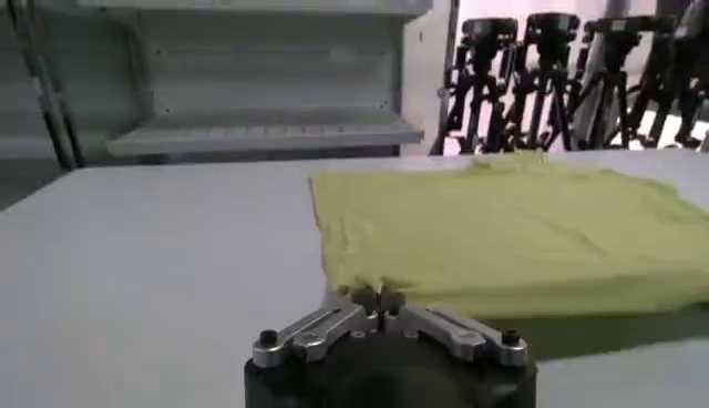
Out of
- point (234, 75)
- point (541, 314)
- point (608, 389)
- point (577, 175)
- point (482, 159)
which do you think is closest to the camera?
point (608, 389)

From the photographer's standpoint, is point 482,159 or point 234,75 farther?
point 234,75

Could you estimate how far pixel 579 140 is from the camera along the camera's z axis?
1.505 metres

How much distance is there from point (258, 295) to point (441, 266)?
168 millimetres

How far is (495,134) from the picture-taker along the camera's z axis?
3.865 ft

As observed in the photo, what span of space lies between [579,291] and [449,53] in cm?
81.9

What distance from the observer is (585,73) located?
1.460m

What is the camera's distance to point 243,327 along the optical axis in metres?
0.271

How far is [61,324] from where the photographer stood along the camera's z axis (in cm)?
27.1

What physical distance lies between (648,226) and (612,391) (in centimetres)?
29.5

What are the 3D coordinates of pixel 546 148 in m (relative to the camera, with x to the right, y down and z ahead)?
(0.760, -0.241, 1.447)

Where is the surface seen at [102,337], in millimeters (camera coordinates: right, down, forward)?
(-181, 92, 259)

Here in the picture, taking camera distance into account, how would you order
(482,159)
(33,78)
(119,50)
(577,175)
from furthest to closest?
(119,50)
(33,78)
(482,159)
(577,175)

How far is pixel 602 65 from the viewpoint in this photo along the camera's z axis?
1.363 m

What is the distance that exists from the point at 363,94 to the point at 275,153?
404 mm

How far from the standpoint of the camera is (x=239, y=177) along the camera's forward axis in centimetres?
56.5

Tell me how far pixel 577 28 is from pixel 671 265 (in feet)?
4.264

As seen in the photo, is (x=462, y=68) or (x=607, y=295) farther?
(x=462, y=68)

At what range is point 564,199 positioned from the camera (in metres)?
0.504

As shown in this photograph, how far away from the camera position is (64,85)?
848 millimetres

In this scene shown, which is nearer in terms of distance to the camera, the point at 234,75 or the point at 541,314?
the point at 541,314

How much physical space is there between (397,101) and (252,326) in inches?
49.96

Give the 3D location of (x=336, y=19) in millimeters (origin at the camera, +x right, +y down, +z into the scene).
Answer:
(-68, -663, 1277)
